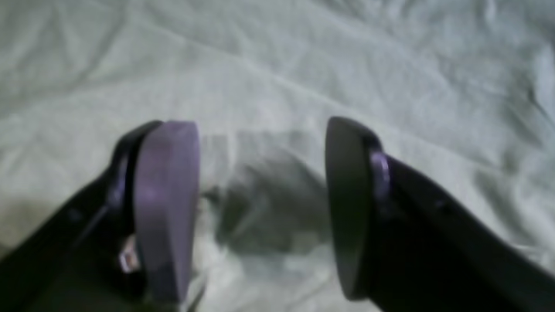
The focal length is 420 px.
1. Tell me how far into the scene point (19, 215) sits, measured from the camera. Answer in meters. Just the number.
0.152
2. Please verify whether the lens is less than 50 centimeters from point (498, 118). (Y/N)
Y
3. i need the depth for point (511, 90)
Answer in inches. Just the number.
8.3
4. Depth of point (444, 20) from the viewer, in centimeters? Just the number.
22.3
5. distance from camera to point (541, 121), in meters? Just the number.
0.206
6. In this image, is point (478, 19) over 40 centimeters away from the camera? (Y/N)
N
